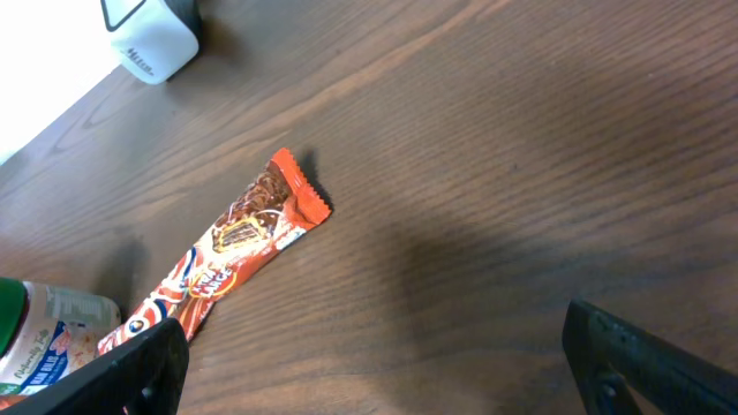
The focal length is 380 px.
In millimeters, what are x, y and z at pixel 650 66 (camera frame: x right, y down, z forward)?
(114, -56, 148)

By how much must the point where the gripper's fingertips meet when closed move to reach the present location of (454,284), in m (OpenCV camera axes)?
(0.037, -0.003, 0.058)

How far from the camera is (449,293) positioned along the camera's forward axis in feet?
0.502

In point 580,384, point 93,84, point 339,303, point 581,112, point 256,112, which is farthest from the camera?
point 93,84

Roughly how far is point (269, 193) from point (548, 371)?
0.156m

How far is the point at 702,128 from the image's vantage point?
5.10 inches

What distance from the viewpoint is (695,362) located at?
0.065m

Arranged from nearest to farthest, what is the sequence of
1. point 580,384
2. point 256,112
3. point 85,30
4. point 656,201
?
point 580,384 → point 656,201 → point 256,112 → point 85,30

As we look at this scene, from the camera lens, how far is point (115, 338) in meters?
0.203

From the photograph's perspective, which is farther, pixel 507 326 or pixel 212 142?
pixel 212 142

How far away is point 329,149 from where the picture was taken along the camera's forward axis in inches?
9.02

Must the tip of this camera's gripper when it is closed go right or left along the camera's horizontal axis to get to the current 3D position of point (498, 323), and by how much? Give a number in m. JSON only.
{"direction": "right", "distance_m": 0.050}

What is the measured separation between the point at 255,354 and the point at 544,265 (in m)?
0.145

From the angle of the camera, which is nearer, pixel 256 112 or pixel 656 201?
pixel 656 201

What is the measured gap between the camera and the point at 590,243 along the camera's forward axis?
0.133 meters

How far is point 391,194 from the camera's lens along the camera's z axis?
0.190 metres

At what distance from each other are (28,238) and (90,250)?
18.5cm

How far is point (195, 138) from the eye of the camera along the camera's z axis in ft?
1.076

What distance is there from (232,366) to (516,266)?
5.99 inches

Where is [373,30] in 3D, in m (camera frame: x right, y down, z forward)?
(0.006, -0.121, 0.257)

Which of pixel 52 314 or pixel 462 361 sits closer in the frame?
pixel 462 361

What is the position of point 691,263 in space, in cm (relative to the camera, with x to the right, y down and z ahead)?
(10.2, 1.8, 11.6)

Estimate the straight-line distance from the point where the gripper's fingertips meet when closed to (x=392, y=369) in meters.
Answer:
0.066

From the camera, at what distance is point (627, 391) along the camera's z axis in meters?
0.081

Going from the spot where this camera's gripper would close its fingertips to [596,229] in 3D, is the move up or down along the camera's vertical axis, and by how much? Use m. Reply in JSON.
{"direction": "up", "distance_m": 0.026}

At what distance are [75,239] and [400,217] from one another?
36.5 cm

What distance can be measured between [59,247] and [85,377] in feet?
1.373
